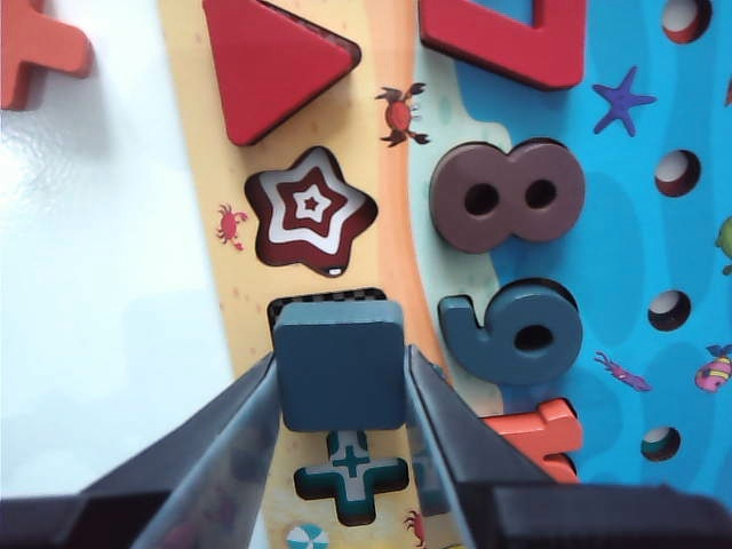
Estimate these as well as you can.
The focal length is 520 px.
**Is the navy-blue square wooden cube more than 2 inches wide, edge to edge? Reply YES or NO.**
NO

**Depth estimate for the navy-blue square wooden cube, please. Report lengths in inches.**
4.4 inches

